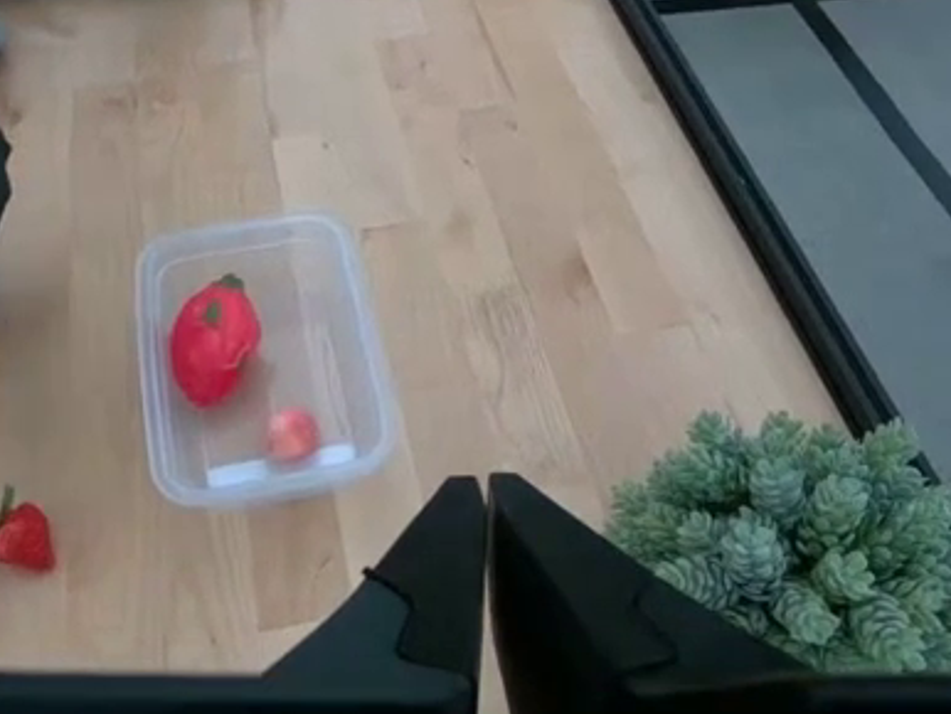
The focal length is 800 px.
Prompt: How long do you think the red fruit @ 215,333 is? Measure in centimetres. Answer in JSON.
Response: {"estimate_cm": 7.0}

Prompt: The red fruit @ 215,333 — how wide is it in reality? Measure in centimetres. Answer in JSON.
Response: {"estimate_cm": 4.5}

Prompt: Using depth, how far is the small strawberry @ 13,535 from the red fruit @ 215,333? Measure in centimetres. Answer in JSON.
Response: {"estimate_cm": 14.1}

